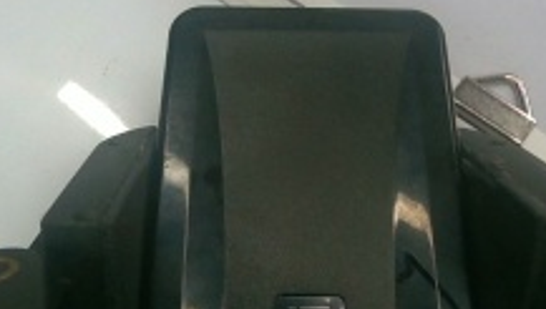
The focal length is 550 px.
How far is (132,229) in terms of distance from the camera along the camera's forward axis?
7.7 centimetres

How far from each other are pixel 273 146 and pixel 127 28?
0.214ft

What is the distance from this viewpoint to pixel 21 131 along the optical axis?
0.123 meters

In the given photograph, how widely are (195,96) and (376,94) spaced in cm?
3.1

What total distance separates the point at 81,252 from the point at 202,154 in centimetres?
2.7

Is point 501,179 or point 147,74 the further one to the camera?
point 147,74

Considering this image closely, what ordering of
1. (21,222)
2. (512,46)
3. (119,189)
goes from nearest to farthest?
(119,189)
(21,222)
(512,46)

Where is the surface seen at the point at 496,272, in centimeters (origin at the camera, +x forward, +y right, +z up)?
(7.9, 3.2, -1.7)

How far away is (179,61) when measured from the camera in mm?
98

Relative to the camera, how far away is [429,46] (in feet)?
0.324

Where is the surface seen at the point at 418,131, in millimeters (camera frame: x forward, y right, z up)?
(91, 24, 4)

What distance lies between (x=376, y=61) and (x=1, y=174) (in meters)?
0.083

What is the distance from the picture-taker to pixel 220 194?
85 millimetres

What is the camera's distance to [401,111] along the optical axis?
9.2 cm

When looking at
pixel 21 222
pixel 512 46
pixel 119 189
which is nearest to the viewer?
pixel 119 189

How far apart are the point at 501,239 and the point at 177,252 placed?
4.7cm

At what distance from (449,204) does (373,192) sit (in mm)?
12

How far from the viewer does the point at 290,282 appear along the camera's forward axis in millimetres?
78

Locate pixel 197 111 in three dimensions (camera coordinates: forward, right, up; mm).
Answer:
(92, -13, 7)

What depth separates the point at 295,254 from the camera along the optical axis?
8.0 centimetres

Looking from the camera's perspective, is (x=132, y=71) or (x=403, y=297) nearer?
(x=403, y=297)

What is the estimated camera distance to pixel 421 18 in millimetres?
101

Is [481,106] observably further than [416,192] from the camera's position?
Yes
